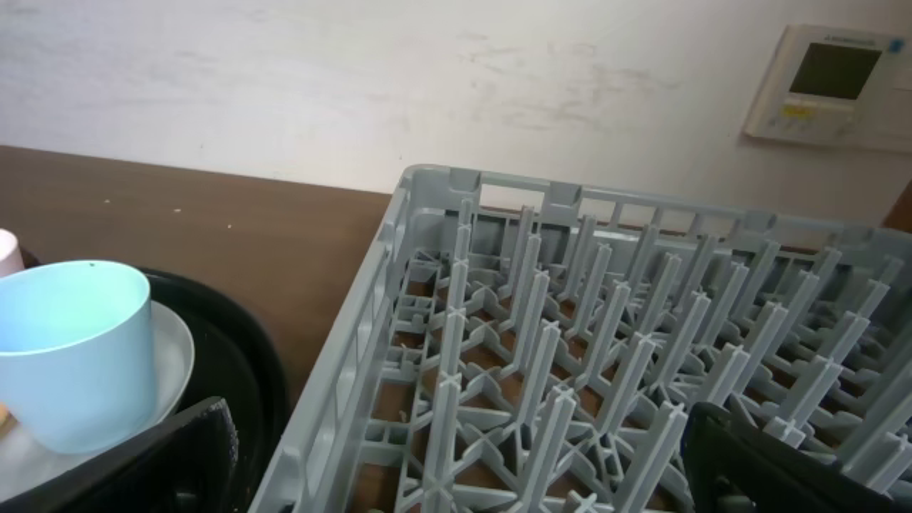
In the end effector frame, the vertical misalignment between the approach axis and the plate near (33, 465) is 13.0 cm down.
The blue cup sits 20.2 cm from the gripper's fingertips.
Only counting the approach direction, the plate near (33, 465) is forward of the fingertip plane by 10.1 cm.
